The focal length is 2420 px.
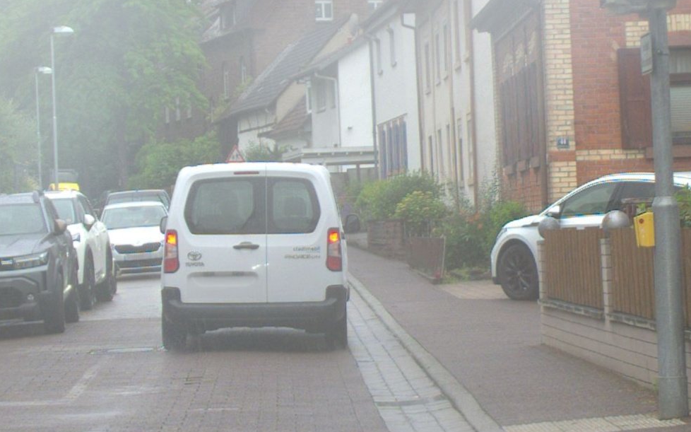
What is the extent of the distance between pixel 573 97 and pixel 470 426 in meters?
22.5

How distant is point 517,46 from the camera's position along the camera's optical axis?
45900 mm

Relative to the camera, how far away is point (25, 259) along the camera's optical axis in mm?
26790

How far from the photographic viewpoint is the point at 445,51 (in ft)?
217

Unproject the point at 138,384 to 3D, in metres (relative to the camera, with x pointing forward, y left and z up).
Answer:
(19.57, 1.68, -1.35)

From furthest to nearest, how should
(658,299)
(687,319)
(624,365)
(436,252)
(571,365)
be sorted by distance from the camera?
(436,252) → (571,365) → (624,365) → (658,299) → (687,319)

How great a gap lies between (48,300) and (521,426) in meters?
12.7

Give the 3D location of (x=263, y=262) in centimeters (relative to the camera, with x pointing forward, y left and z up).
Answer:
(2228, 75, -43)

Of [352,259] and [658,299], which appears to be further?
[352,259]

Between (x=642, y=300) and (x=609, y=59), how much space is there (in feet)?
67.8

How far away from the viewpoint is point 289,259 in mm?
22260

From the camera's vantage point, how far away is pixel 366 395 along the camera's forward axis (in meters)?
18.0

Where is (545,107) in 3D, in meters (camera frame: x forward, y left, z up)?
(40.73, -3.36, 1.81)

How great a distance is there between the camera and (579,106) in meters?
37.2

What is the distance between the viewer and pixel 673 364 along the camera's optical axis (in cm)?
1551

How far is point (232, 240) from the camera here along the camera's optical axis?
22321mm

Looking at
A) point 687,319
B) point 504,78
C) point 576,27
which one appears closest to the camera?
point 687,319

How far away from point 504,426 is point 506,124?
116ft

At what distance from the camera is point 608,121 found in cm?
3726

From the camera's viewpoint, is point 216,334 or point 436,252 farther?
point 436,252

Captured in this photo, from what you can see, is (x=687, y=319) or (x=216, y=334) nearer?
(x=687, y=319)

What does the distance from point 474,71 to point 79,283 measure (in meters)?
30.1

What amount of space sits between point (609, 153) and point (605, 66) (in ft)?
4.34
